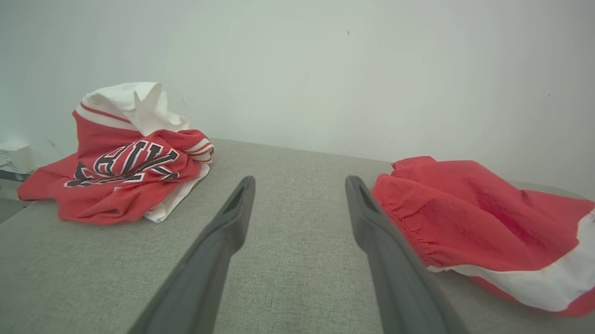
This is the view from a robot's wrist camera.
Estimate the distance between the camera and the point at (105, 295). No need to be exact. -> approximately 185 mm
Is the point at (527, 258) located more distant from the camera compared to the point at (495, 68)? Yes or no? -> no
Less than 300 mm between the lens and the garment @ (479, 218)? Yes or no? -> yes
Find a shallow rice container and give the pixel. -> no shallow rice container in view
